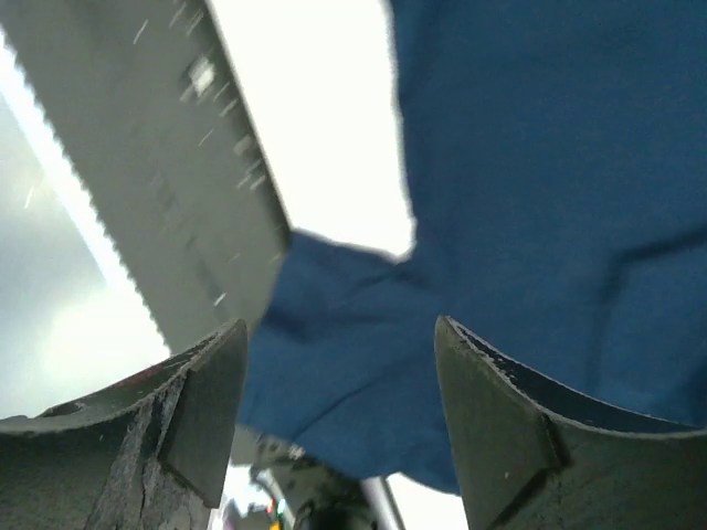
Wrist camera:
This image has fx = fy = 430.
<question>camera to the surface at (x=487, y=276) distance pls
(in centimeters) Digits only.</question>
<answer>27.1</answer>
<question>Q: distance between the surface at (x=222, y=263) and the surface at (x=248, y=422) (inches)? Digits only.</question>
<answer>4.9</answer>
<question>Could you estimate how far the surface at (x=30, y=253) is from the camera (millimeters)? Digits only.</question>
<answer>302</answer>
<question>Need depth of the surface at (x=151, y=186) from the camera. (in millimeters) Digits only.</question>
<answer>272</answer>
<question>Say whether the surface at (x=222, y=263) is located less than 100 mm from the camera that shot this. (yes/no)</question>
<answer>No</answer>
